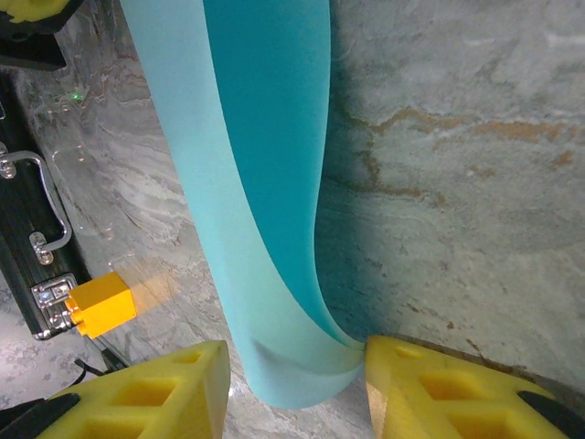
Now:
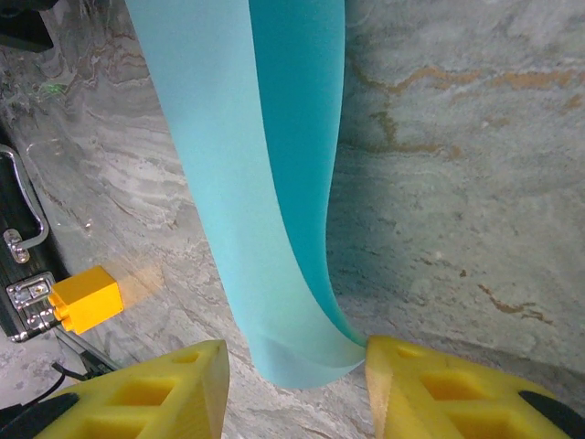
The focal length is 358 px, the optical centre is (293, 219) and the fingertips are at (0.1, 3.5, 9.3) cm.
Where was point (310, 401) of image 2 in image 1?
[304, 429]
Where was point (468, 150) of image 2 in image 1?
[453, 198]
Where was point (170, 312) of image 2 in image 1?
[176, 324]
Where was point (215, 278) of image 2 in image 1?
[215, 297]
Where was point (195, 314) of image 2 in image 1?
[198, 329]
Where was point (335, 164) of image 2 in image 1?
[321, 196]
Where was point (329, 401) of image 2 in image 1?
[322, 432]
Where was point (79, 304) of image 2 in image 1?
[93, 309]
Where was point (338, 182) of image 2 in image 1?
[325, 218]
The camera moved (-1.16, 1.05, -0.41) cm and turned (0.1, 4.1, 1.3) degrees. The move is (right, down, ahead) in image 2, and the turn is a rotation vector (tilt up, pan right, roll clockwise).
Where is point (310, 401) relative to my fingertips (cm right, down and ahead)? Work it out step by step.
In image 1: (304, 429)
Lens distortion: small
Without the rotation = (304, 429) rotated by (-0.1, -4.1, -1.3) degrees = (283, 430)
Shift in y = 430 - 401 = 29 px
Pixels from centre = 430 - 219 = 211 px
Depth = (focal length * move down - pixels from centre * move ahead) / shift = (358 * 1.05 - 211 * (-0.41)) / 29 = (375.9 - (-86.51)) / 29 = 462.41 / 29 = 15.9 cm
Right of the camera = (x - centre x) * depth / focal length = (310 - 293) * 15.9 / 358 = 0.8 cm
Down from the camera = (y - centre y) * depth / focal length = (401 - 219) * 15.9 / 358 = 8.1 cm
Offset = (right, down, depth) - fingertips = (0.8, 8.1, 15.9) - (0.1, 3.5, 9.3) = (0.7, 4.6, 6.6) cm
Between the fingers? no
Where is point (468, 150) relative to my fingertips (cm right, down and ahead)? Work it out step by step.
In image 1: (453, 198)
Lens distortion: small
Without the rotation = (453, 198) rotated by (-0.1, -4.1, -1.3) degrees = (423, 196)
Shift in y = 196 - 150 = 46 px
Pixels from centre = 196 - 219 = -23 px
Depth = (focal length * move down - pixels from centre * move ahead) / shift = (358 * 1.05 - (-23) * (-0.41)) / 46 = (375.9 - 9.43) / 46 = 366.47 / 46 = 8.0 cm
Right of the camera = (x - centre x) * depth / focal length = (468 - 293) * 8.0 / 358 = 3.9 cm
Down from the camera = (y - centre y) * depth / focal length = (150 - 219) * 8.0 / 358 = -1.5 cm
Offset = (right, down, depth) - fingertips = (3.9, -1.5, 8.0) - (0.1, 3.5, 9.3) = (3.8, -5.0, -1.3) cm
Between the fingers? no
